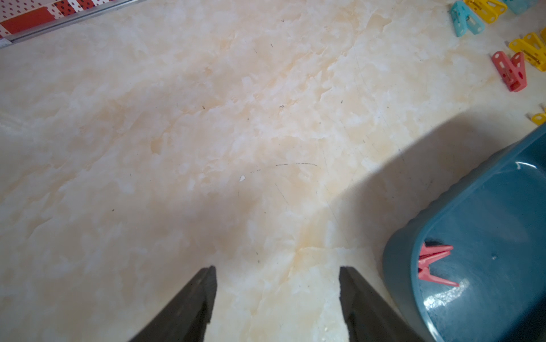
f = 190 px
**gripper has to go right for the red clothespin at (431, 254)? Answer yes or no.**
yes

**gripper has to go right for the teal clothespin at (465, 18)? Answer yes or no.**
yes

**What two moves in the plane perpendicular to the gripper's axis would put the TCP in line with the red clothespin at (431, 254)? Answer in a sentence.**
It's 151 mm right and 66 mm down in the gripper's frame.

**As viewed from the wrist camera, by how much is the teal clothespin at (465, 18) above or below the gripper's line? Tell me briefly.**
Just 144 mm up.

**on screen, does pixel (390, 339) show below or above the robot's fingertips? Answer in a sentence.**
Pixel (390, 339) appears below the robot's fingertips in the photo.

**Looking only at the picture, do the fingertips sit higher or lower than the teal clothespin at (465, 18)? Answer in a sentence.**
The fingertips are lower in the picture.

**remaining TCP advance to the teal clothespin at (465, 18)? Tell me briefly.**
About 275 mm, forward only.

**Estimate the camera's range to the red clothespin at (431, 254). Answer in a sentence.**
I'd estimate 186 mm.

